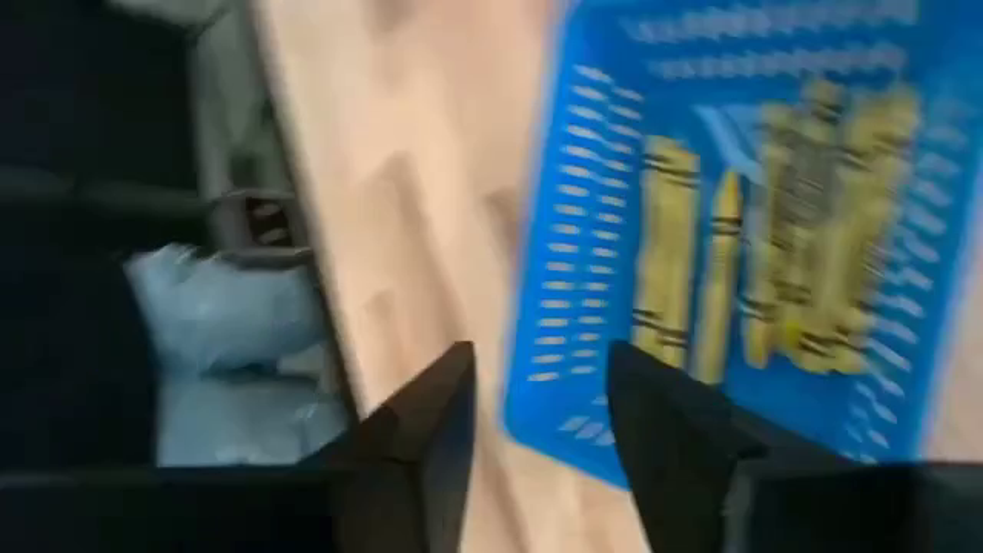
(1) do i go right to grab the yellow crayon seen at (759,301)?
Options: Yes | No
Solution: Yes
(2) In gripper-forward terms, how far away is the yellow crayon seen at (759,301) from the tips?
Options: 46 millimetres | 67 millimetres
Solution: 67 millimetres
